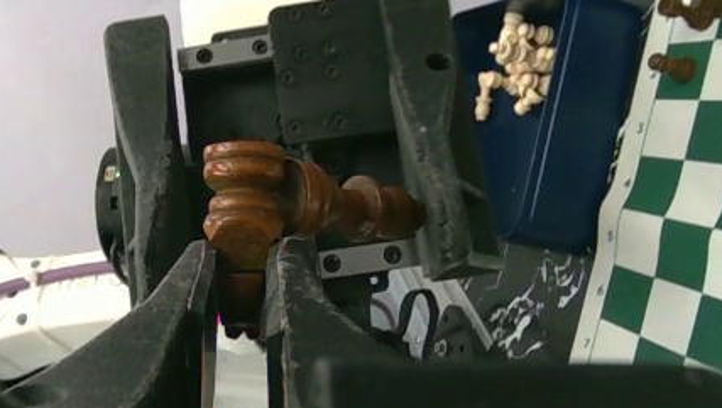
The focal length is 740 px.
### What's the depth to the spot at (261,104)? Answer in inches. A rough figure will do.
Around 10 inches.

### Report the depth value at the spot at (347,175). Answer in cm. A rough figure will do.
Around 25 centimetres.

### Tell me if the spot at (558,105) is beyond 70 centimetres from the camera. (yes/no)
No.

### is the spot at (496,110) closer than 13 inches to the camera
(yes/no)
No.

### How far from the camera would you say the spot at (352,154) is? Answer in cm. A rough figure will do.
Around 25 centimetres.

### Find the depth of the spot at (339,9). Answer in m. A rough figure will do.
Around 0.25 metres.

